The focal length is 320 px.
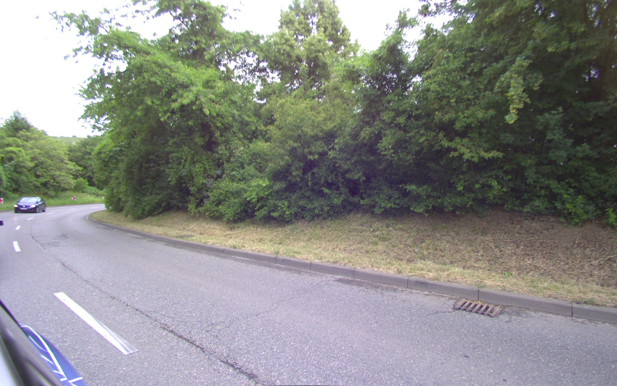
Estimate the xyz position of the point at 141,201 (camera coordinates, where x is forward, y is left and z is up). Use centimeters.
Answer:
(1857, 939, -53)

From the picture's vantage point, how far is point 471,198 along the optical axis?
6.81 meters

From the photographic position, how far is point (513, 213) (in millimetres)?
6666

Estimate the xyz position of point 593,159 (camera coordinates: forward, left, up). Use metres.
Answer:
(5.76, -5.20, 0.57)

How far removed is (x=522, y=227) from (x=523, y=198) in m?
0.93

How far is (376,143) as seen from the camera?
796 cm

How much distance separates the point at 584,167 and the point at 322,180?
6031mm

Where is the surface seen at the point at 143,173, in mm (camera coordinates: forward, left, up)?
(18149, 9063, 999)

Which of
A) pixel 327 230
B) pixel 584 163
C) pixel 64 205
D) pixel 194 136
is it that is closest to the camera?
pixel 584 163

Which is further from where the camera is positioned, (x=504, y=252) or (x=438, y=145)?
(x=438, y=145)

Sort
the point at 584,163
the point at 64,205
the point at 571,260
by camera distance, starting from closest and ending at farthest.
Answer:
1. the point at 571,260
2. the point at 584,163
3. the point at 64,205

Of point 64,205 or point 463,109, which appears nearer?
point 463,109

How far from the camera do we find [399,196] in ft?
25.6

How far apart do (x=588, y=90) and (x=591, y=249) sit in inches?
111

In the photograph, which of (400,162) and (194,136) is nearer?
(400,162)

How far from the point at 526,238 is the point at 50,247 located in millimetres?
12910

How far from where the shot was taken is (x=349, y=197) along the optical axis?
8884 millimetres

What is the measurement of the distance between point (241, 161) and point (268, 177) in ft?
4.26

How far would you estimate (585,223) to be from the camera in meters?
5.69

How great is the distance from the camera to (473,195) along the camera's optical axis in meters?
6.74

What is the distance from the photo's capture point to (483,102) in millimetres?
5601

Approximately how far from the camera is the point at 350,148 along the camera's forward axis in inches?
363

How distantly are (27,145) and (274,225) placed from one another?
4907 centimetres
